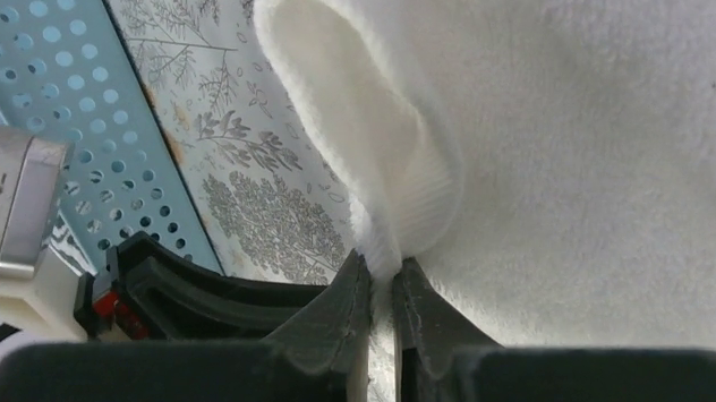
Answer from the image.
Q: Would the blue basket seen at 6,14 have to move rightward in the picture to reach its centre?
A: Yes
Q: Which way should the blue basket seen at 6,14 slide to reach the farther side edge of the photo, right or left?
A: Right
